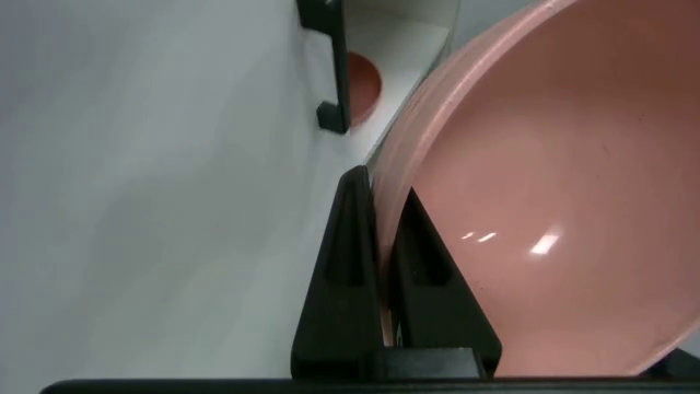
Looking through the camera, the bowl at pixel (547, 208) is about 7 inches away.
Taking depth into account, the bowl at pixel (547, 208) and the surface at (237, 125) are 6 inches apart.
In the depth comparison of the surface at (618, 349) and the surface at (303, 61), the closer one is the surface at (618, 349).
By my estimate, the surface at (511, 316) is 7 inches from the camera.
The surface at (268, 315) is at a depth of 11 inches.
Measured from the camera, the surface at (94, 354) is 6 inches away.
The surface at (88, 351) appears at a camera distance of 5 inches.
